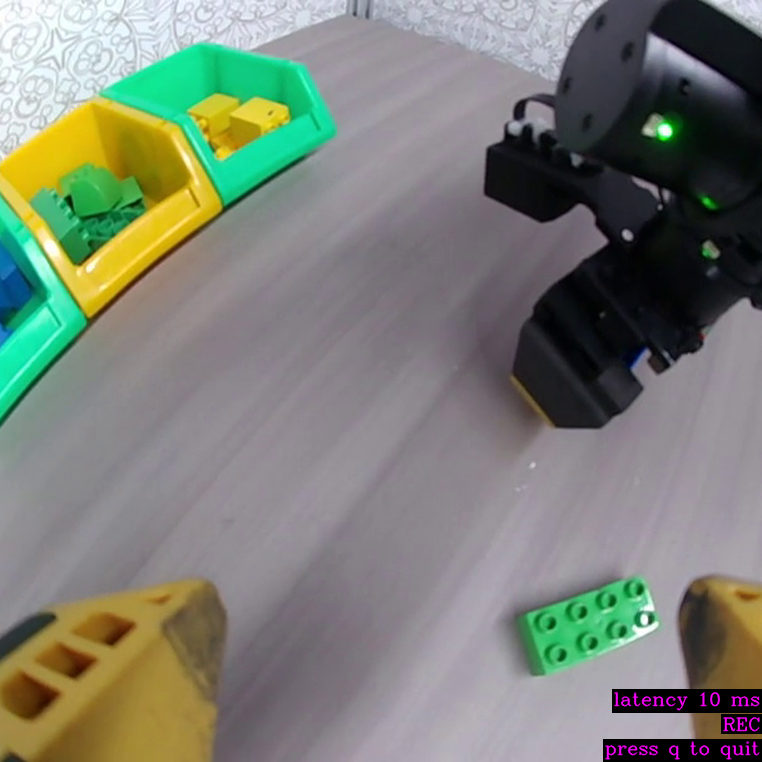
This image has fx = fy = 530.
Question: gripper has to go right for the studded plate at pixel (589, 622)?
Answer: yes

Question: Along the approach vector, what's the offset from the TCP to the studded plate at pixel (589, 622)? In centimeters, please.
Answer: 7.5 centimetres

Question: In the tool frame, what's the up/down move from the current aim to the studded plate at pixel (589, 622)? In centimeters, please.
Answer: 11.9 centimetres down

